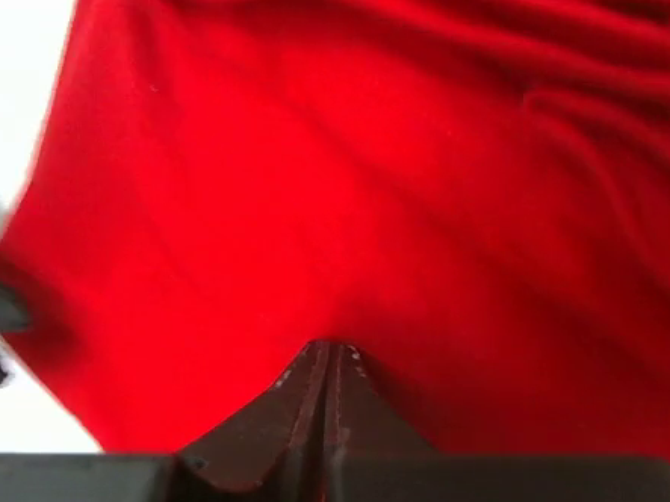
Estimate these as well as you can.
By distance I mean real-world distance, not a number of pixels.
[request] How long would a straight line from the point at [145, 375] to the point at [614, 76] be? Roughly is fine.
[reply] 155 millimeters
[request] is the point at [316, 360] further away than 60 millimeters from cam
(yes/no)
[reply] Yes
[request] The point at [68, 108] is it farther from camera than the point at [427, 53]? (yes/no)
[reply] Yes
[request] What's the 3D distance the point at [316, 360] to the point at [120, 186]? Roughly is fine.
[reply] 83 millimeters
